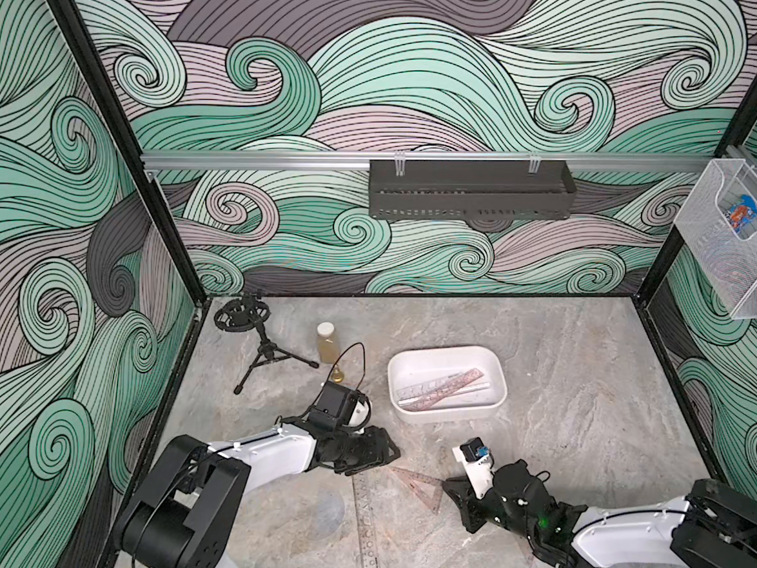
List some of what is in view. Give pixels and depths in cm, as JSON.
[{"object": "short clear ruler", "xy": [418, 387], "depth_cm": 105.4}, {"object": "white storage box", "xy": [425, 382], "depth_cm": 105.8}, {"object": "red set square", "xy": [429, 489], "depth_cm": 90.0}, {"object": "wide red ruler", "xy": [425, 401], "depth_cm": 101.7}, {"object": "blue clear protractor", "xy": [329, 508], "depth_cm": 88.3}, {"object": "long pink clear ruler", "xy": [362, 489], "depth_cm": 90.1}]
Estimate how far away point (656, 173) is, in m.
1.016
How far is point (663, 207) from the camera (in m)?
1.077
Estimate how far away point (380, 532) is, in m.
0.852
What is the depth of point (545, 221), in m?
1.119
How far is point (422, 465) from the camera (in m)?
0.934
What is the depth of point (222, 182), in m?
1.032
